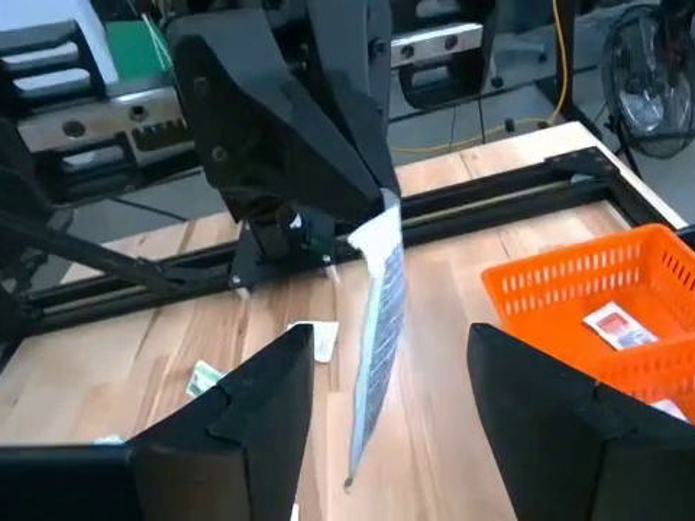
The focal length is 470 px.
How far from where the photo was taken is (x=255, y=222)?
512mm

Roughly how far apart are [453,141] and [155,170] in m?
2.453

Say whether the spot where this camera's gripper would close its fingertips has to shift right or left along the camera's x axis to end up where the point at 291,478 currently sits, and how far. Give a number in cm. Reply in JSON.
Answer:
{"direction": "left", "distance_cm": 2.1}

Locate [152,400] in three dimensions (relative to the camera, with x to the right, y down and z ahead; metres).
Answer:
(-0.190, 0.137, 0.457)

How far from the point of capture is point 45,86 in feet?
0.473

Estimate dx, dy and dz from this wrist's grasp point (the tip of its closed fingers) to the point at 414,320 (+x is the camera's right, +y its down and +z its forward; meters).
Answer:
(0.053, 0.039, 0.337)

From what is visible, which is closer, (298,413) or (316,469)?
(298,413)

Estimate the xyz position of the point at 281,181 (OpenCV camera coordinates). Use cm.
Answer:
(-2.1, -2.5, 14.9)

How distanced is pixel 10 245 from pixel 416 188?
51.0 centimetres

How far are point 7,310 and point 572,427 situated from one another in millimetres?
678

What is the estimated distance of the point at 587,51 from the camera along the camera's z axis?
267.4cm

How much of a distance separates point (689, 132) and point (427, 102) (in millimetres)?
2090

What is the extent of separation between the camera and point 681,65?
5.770 ft

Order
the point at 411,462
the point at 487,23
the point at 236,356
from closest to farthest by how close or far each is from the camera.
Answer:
the point at 487,23 < the point at 411,462 < the point at 236,356

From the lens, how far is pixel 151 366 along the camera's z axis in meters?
0.493

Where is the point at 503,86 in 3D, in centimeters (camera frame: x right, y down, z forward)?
(92.5, -103.6, 275.2)

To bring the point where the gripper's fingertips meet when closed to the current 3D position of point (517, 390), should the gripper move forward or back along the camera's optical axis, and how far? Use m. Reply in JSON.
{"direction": "back", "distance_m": 0.030}

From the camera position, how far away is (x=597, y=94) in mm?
2364

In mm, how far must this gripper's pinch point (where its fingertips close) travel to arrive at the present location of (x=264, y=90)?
80

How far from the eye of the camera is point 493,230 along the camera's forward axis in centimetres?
51.3

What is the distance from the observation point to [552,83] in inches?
105.32

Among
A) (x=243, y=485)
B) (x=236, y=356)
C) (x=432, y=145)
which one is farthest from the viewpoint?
(x=432, y=145)

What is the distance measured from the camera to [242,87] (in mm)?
134

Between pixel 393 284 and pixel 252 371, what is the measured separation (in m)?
0.038

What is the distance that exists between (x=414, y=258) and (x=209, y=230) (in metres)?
0.320

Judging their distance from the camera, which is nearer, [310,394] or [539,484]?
[539,484]

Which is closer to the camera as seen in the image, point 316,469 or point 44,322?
point 316,469
